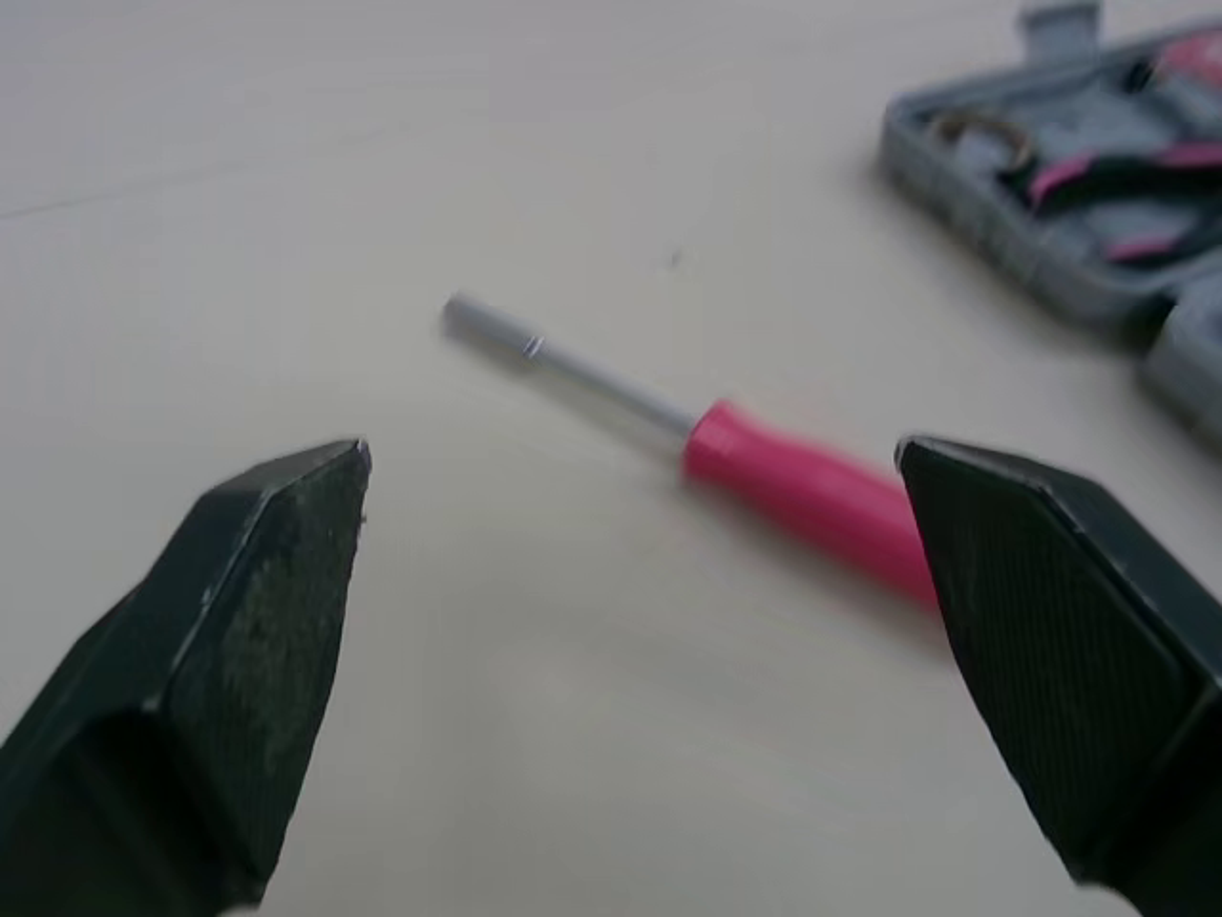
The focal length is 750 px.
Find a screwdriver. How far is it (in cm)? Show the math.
Pixel: (842, 507)
Edges: (683, 470), (720, 401)
Apparent size = √((720 − 683)² + (470 − 401)²) = 78 px
Physical size ≈ 1.9 cm
Depth = focal length × physical size / apparent size = 750 × 1.9 / 78 = 18.3 cm
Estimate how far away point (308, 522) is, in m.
0.076
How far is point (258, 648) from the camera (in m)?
0.065
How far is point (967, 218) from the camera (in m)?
0.237
